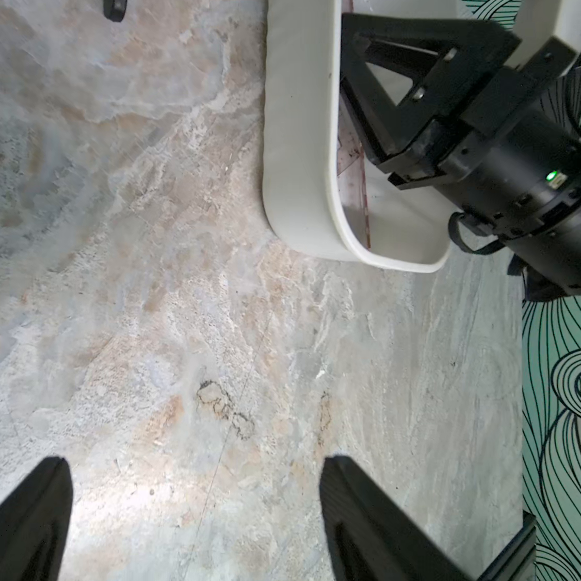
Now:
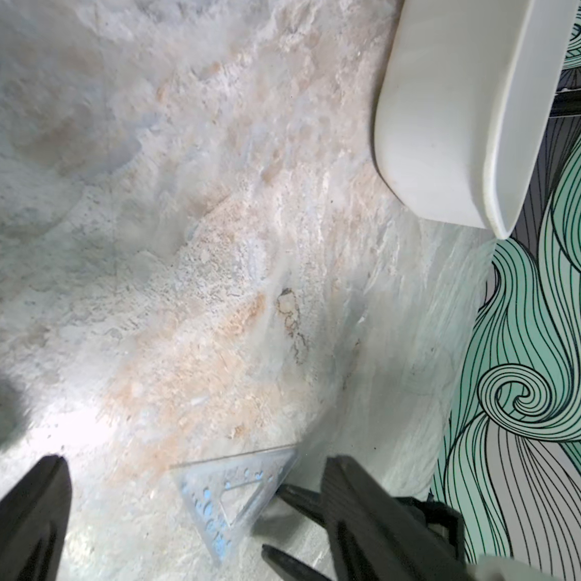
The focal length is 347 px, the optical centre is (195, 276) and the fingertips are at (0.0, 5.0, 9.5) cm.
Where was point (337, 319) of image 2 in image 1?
[284, 385]
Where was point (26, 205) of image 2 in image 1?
out of view
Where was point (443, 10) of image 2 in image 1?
[288, 112]
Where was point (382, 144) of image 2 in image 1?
[274, 225]
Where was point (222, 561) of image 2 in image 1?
out of view
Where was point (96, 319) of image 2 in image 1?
[7, 471]
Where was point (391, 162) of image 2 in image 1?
[289, 239]
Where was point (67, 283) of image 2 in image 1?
out of view
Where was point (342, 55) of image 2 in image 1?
[206, 180]
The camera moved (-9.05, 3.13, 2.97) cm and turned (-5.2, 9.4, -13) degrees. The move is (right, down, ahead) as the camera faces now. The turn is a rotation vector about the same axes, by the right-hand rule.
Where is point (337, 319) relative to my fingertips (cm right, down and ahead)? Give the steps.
In image 1: (284, 385)
Lens distortion: small
Without the rotation = (284, 385) rotated by (5.2, -9.4, 13) degrees = (202, 359)
Shift in x = 202 - 337 = -135 px
Pixels from centre = 202 - 195 = 7 px
Depth = (focal length · move right - pixels from centre · move ahead) / shift = (347 · (-9.05) - 7 · 2.97) / (-135) = (-3140.35 - 20.79) / (-135) = -3161.14 / (-135) = 23.4 cm
Right of the camera ≈ 9.5 cm
Down from the camera ≈ 2.7 cm
From the fingertips = (right, down, depth) - fingertips = (9.5, 2.7, 23.4) - (0.0, 5.0, 9.5) = (9.5, -2.3, 13.9) cm
Between the fingers? no
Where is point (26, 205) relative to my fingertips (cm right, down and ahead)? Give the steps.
In image 1: out of view, so can't triangulate
Depth ≈ 9.4 cm
Right of the camera = (x - centre x) · depth / focal length = (26 - 195) · 9.4 / 347 = -4.6 cm
Down from the camera = (y - centre y) · depth / focal length = (205 - 276) · 9.4 / 347 = -1.9 cm
From the fingertips = (right, down, depth) - fingertips = (-4.6, -1.9, 9.4) - (0.0, 5.0, 9.5) = (-4.6, -6.9, -0.1) cm
Between the fingers? no
